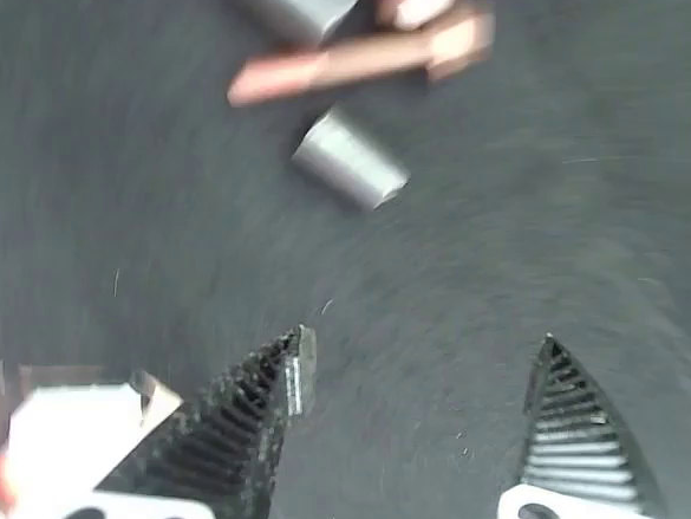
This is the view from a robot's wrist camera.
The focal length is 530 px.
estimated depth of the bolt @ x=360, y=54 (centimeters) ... 17.2
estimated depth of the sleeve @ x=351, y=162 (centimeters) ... 19.3
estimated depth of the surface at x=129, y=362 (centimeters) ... 24.1
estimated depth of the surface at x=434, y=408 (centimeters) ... 25.3
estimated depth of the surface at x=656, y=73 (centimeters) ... 18.1
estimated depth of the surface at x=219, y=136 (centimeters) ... 19.2
